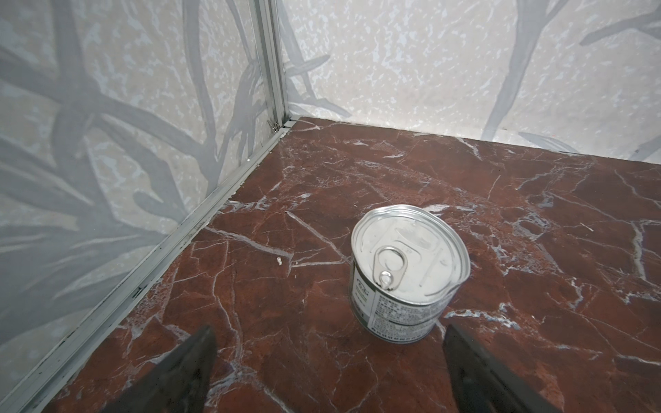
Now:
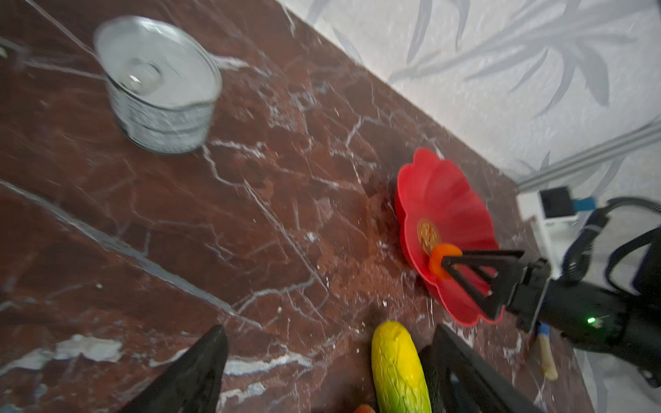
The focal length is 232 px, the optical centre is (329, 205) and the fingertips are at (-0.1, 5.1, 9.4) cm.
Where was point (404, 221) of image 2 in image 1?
out of view
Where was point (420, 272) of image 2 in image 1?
out of view
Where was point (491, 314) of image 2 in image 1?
out of view
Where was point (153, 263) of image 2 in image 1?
out of view
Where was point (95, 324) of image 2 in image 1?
out of view
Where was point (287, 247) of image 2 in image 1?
out of view
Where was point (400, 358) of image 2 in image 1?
out of view
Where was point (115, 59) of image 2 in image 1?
[365, 255]
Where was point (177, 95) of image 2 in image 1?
[428, 281]
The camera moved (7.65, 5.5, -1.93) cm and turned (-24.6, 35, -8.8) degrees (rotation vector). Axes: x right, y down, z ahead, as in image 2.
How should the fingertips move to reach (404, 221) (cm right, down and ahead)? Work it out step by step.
Same point in image 1: out of view, so can't triangulate
Depth by eye ~ 29.0 cm
Right of the camera = (x - centre x) * depth / focal length = (404 - 329) * 29.0 / 232 = 9.4 cm
Down from the camera = (y - centre y) * depth / focal length = (221 - 205) * 29.0 / 232 = 2.0 cm
From the fingertips = (right, down, depth) - fingertips = (9.4, 2.0, 29.0) - (-0.1, 5.1, 9.4) = (9.5, -3.1, 19.6) cm
Would the fingertips close on that exact spot? no
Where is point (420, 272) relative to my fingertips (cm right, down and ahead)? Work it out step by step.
Same point in image 1: out of view, so can't triangulate
Depth by eye ~ 27.1 cm
Right of the camera ~ 10.6 cm
Down from the camera ~ 7.3 cm
From the fingertips = (right, down, depth) - fingertips = (10.6, 7.3, 27.1) - (-0.1, 5.1, 9.4) = (10.7, 2.2, 17.7) cm
Would the fingertips close on that exact spot? no
